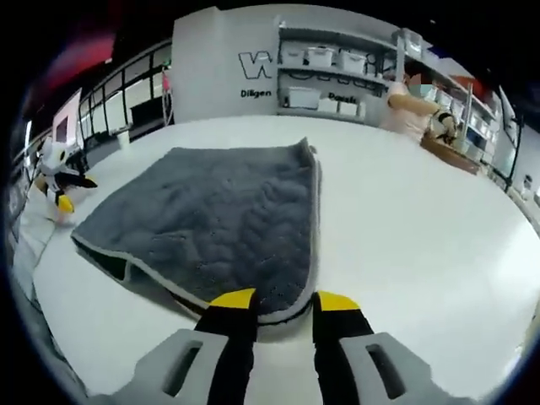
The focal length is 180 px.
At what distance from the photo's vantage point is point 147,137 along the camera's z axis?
2.381 ft

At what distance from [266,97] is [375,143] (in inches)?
91.54

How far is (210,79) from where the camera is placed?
2.04 m

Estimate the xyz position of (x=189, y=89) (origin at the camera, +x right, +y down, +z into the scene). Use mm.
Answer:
(-1452, -1917, 2086)

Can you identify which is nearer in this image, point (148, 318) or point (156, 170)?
point (148, 318)

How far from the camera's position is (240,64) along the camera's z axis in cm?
193.5

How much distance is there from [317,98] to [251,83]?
3.372 feet

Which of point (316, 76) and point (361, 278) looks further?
point (316, 76)

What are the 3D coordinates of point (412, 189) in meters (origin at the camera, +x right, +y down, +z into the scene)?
(0.250, -0.039, 0.270)

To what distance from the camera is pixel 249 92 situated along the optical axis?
7.283ft

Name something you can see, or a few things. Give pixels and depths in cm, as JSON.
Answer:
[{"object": "white table", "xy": [405, 219], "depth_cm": 19.8}]

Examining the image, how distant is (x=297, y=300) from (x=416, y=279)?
12.1 centimetres

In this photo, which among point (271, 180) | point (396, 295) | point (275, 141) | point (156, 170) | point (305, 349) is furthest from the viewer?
point (275, 141)

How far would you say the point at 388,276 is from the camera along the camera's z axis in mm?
132

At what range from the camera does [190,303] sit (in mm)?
99

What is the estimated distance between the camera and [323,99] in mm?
1868

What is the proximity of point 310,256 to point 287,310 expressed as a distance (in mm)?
51

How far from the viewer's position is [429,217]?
0.20m
